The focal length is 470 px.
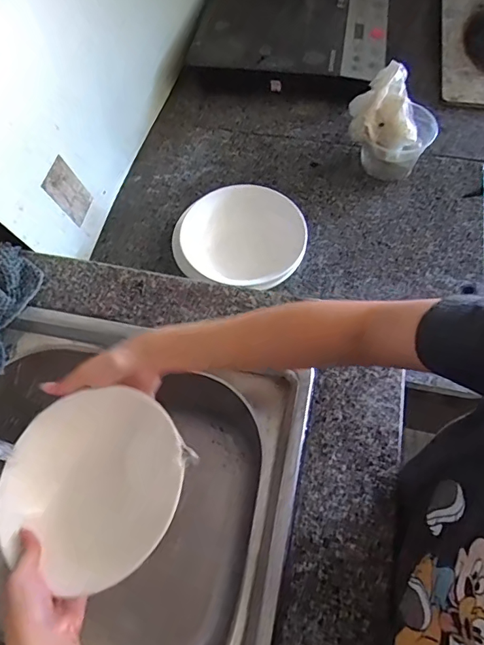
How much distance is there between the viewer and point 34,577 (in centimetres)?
38.4

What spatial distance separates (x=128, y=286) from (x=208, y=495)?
29.0cm

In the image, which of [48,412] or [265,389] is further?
[265,389]

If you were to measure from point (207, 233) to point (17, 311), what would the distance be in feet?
0.897

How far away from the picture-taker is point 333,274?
0.706m

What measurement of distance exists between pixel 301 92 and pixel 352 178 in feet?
0.655

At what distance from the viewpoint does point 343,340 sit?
414mm

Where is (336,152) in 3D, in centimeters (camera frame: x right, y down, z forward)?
(16.4, -29.5, 81.4)

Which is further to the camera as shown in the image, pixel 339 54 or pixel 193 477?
pixel 339 54

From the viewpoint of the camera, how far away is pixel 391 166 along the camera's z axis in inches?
30.61

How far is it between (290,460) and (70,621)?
234 millimetres

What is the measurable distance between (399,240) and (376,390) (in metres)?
0.324

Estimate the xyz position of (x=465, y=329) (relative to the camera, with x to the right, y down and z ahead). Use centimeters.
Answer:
(15.2, 0.5, 31.8)

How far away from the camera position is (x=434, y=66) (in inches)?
36.12

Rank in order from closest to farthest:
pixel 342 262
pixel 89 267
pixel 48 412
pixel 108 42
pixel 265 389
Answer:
pixel 48 412 → pixel 265 389 → pixel 89 267 → pixel 342 262 → pixel 108 42

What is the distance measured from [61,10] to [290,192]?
1.701 feet

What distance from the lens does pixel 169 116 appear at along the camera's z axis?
0.843 m

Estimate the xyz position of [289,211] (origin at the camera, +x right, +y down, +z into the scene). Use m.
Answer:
(0.071, -0.166, 0.699)

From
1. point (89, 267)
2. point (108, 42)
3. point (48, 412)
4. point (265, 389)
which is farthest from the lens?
point (108, 42)

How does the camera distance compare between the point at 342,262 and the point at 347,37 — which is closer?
the point at 342,262

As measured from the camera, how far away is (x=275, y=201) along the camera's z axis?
69.8cm

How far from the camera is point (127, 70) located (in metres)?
0.824

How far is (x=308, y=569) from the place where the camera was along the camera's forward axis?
425 mm
